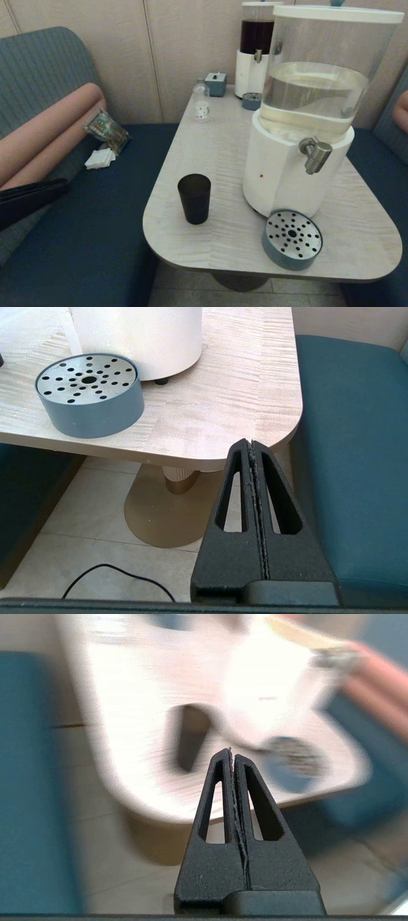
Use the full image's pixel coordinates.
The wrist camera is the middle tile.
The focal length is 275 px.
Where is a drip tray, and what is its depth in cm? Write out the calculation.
Location: (88, 394)
Edges: (44, 406), (140, 384)
Apparent size = sqrt((140 - 44)^2 + (406 - 384)^2) = 98 px
Physical size: about 11.1 cm
Depth = focal length * physical size / apparent size = 275 * 11.1 / 98 = 31.1 cm
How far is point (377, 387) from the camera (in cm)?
94.1
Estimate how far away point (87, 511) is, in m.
1.056
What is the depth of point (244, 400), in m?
0.387
